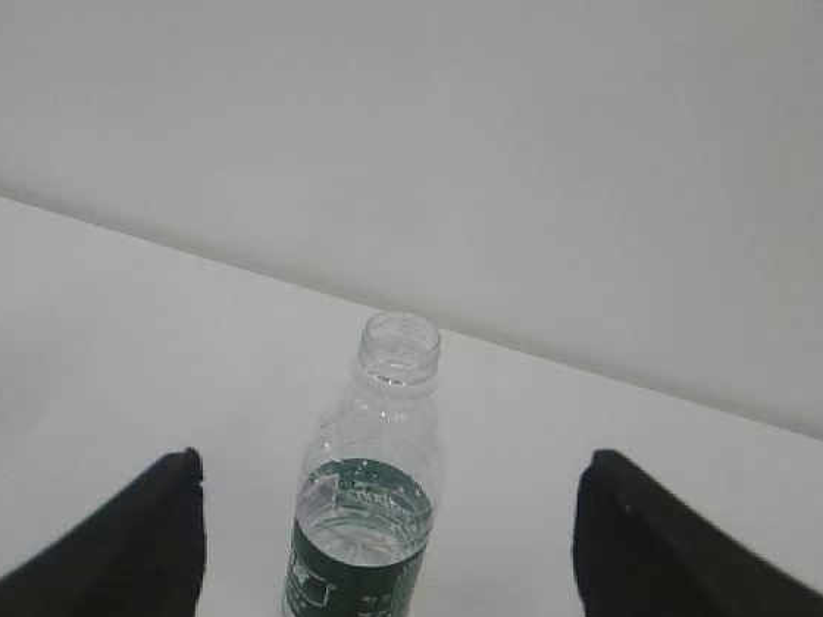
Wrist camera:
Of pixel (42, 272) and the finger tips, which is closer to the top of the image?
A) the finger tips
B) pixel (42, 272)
B) pixel (42, 272)

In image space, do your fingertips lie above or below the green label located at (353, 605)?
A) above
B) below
A) above

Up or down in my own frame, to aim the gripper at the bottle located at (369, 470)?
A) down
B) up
A) down

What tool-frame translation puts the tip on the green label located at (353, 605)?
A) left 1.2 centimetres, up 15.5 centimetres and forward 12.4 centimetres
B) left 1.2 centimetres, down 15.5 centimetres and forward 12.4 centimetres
B) left 1.2 centimetres, down 15.5 centimetres and forward 12.4 centimetres

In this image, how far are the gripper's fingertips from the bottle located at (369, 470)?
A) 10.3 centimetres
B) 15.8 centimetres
B) 15.8 centimetres

